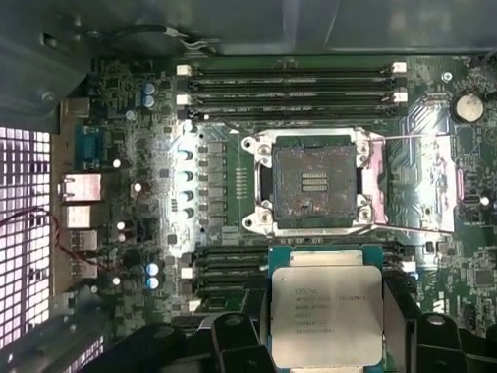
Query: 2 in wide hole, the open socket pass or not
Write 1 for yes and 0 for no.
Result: 0
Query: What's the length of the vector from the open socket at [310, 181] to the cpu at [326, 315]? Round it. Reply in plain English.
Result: Just about 5 in.
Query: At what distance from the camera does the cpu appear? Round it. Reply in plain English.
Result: Around 6 in.
